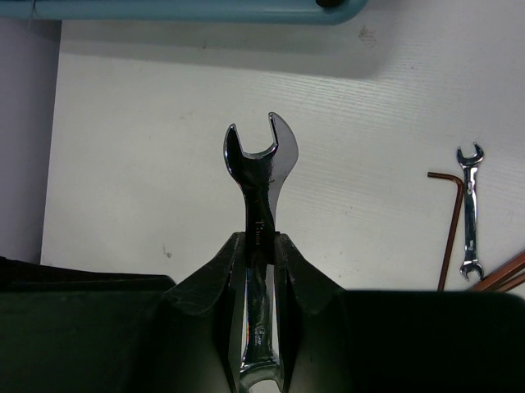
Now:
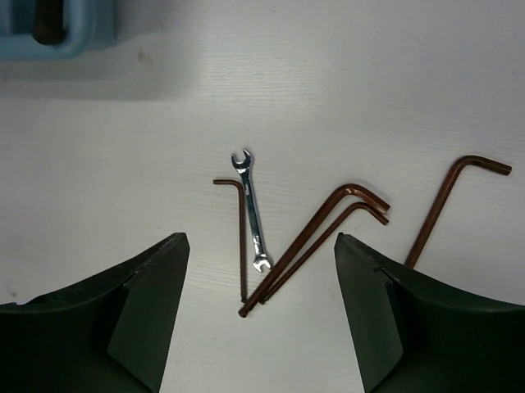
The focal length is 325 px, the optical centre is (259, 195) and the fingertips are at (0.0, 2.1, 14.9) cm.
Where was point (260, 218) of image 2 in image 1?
[479, 221]
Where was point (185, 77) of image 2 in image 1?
[412, 59]
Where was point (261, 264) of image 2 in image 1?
[468, 271]
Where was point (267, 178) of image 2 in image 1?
[498, 179]
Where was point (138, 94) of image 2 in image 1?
[350, 72]
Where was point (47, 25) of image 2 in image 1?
out of view
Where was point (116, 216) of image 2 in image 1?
[298, 195]
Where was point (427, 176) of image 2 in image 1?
out of view
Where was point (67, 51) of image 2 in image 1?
[337, 16]
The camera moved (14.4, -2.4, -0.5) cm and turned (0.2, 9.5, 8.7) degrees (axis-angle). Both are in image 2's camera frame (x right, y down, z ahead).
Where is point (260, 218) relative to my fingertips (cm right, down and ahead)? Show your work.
Match in image 1: (479, 221)
Lens distortion: small
Without the rotation = (479, 221) rotated by (-0.2, -9.5, -8.7) degrees = (409, 193)
Parallax in x = 409 - 260 = 149 px
Pixels from centre = 409 - 259 = 150 px
Depth = (focal length * move right - pixels from centre * move ahead) / parallax = (325 * 14.4 - 150 * (-0.5)) / 149 = (4680 - (-75)) / 149 = 4755 / 149 = 31.9 cm
Right of the camera = (x - centre x) * depth / focal length = (260 - 259) * 31.9 / 325 = 0.1 cm
Down from the camera = (y - centre y) * depth / focal length = (218 - 195) * 31.9 / 325 = 2.3 cm
From the fingertips = (right, down, depth) - fingertips = (0.1, 2.3, 31.9) - (0.0, 2.1, 14.9) = (0.1, 0.2, 17.0) cm
Between the fingers? no
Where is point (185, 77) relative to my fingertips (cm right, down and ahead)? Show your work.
Match in image 1: (412, 59)
Lens distortion: small
Without the rotation = (412, 59) rotated by (-0.2, -9.5, -8.7) degrees = (330, 51)
Parallax in x = 330 - 185 = 145 px
Pixels from centre = 330 - 259 = 71 px
Depth = (focal length * move right - pixels from centre * move ahead) / parallax = (325 * 14.4 - 71 * (-0.5)) / 145 = (4680 - (-35.5)) / 145 = 4715.5 / 145 = 32.5 cm
Right of the camera = (x - centre x) * depth / focal length = (185 - 259) * 32.5 / 325 = -7.4 cm
Down from the camera = (y - centre y) * depth / focal length = (77 - 195) * 32.5 / 325 = -11.8 cm
From the fingertips = (right, down, depth) - fingertips = (-7.4, -11.8, 32.5) - (0.0, 2.1, 14.9) = (-7.4, -13.9, 17.6) cm
Between the fingers? no
